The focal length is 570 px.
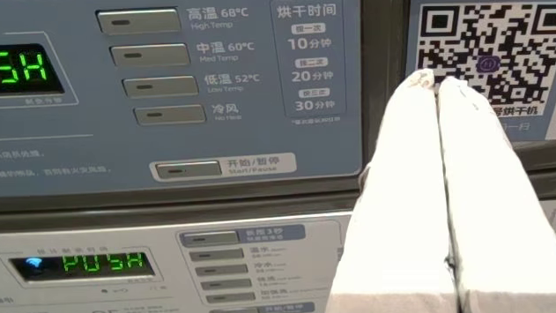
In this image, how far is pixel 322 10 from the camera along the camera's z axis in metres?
0.205

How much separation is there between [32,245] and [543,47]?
0.860ft

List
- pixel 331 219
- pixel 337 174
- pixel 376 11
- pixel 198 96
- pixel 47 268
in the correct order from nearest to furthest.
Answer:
pixel 376 11 < pixel 198 96 < pixel 337 174 < pixel 331 219 < pixel 47 268

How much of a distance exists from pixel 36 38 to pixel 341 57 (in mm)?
108

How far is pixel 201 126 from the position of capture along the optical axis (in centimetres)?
24.7

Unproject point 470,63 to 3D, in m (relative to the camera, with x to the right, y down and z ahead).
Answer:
(0.078, -0.038, 0.226)

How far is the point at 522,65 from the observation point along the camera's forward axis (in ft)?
0.740

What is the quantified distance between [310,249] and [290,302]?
56 millimetres

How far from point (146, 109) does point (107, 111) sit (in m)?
0.015

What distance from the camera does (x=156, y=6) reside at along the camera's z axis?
20.7cm

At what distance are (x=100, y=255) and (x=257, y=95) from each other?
5.51 inches

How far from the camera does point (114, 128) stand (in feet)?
0.820

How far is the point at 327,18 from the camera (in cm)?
20.7

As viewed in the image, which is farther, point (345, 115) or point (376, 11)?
point (345, 115)

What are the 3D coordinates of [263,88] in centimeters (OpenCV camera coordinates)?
(-0.5, -2.7, 23.2)

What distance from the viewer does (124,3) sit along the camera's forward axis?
0.680 feet

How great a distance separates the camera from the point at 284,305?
0.357 metres

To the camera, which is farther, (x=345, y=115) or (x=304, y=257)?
(x=304, y=257)

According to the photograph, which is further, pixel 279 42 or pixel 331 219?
pixel 331 219

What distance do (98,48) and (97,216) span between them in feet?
0.335

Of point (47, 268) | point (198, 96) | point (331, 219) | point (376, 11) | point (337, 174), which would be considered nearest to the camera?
point (376, 11)

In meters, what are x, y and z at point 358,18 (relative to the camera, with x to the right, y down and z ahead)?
(0.029, -0.050, 0.207)

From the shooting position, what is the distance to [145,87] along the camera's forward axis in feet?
0.765
